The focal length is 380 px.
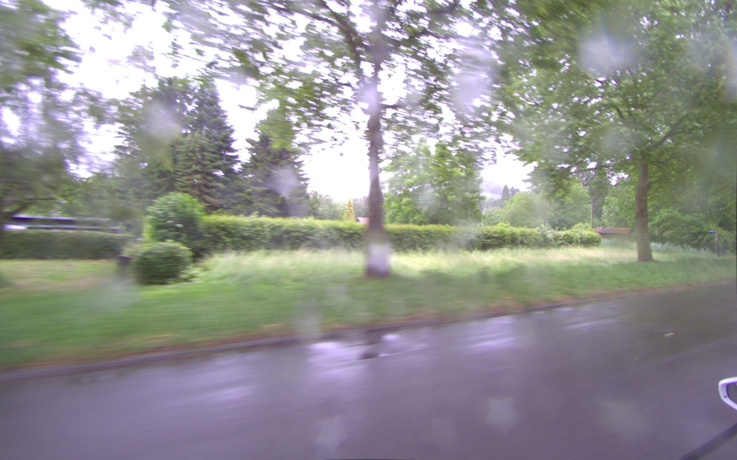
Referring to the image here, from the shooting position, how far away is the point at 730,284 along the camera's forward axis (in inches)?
456

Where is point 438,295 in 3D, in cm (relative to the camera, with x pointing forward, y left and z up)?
(749, -133, -120)

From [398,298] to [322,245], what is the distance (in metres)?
18.1

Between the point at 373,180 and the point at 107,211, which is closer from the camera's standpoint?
the point at 373,180

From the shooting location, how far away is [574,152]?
1668 centimetres

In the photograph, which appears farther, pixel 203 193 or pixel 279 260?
pixel 203 193

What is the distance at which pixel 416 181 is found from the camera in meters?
32.0

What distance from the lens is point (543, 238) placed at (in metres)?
38.2

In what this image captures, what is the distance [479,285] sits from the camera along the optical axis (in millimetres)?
7959

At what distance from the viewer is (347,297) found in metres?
6.76

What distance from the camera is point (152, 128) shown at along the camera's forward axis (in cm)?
1406

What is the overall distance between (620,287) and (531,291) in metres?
3.36

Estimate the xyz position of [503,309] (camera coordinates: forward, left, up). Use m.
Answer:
(7.23, -2.52, -1.41)

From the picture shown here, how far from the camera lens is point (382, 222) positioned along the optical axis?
33.4 ft

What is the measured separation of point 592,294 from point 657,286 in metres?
3.21

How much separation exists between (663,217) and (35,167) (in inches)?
2422

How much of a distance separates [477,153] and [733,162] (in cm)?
1817

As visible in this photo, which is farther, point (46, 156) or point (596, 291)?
point (46, 156)

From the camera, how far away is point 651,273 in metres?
11.8

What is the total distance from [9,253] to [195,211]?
10.4 metres

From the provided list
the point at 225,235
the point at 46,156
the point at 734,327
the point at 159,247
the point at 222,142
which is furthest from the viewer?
the point at 222,142

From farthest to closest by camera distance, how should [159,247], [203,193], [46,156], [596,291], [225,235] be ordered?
[203,193] → [225,235] → [159,247] → [46,156] → [596,291]

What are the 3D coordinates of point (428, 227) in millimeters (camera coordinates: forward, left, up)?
(28593, -4324, 363)
